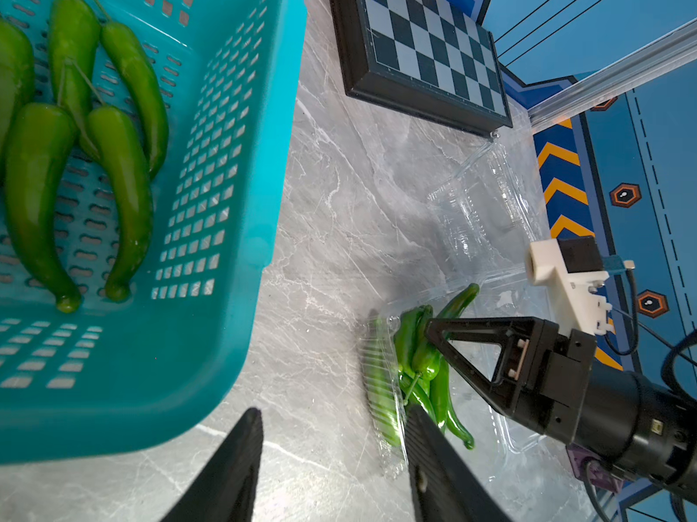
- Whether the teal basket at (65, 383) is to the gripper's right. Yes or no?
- No
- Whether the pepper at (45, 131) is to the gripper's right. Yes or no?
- No
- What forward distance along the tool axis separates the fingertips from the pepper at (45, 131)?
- 9.5 cm
